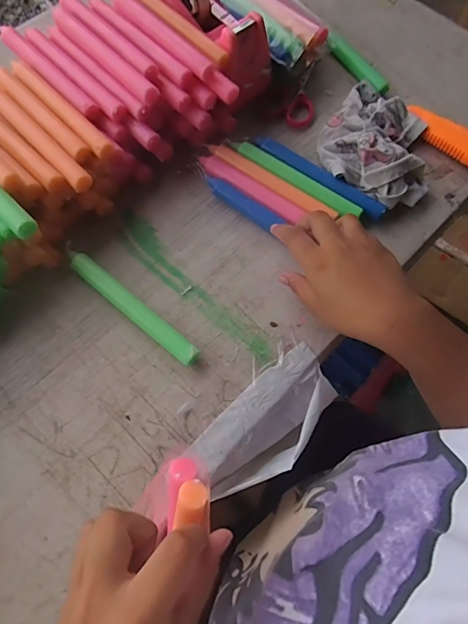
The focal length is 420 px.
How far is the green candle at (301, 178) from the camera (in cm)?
45.8
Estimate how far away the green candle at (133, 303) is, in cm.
40.2
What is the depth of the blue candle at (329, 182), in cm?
45.8
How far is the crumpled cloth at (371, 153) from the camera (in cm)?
46.4
